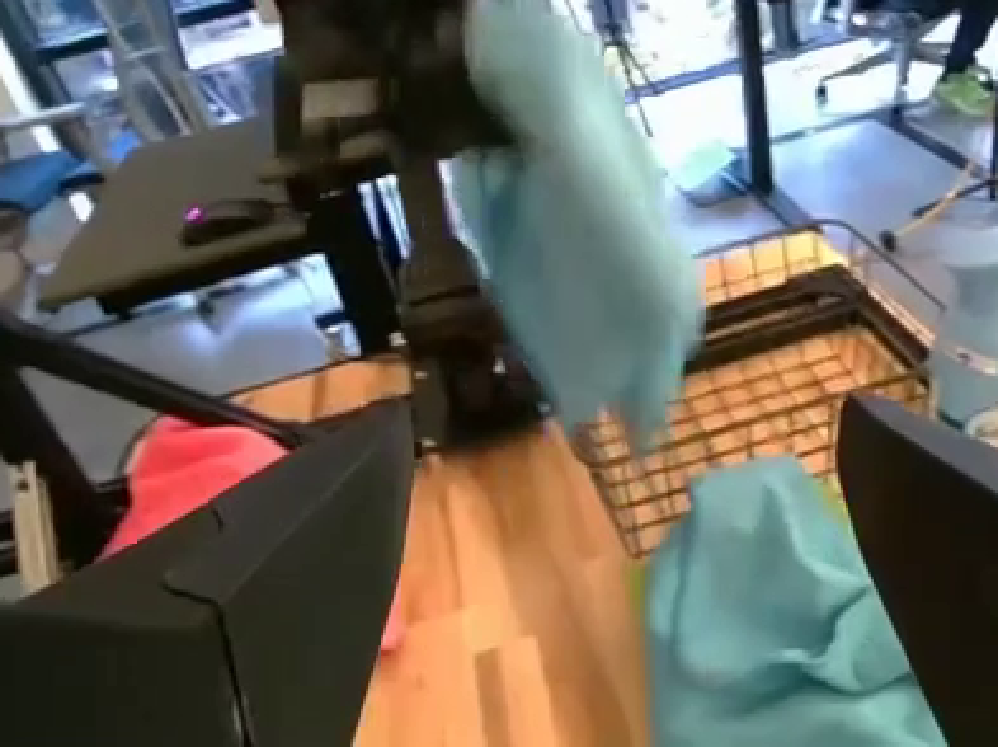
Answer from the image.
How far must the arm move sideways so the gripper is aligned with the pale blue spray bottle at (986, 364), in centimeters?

21.3 cm to the right.

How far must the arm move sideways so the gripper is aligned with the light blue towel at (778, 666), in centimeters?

10.7 cm to the right.

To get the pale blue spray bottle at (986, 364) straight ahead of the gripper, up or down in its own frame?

Down.

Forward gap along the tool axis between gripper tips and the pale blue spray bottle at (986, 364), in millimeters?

294 mm.

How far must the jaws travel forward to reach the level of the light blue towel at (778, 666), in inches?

9.7 in.

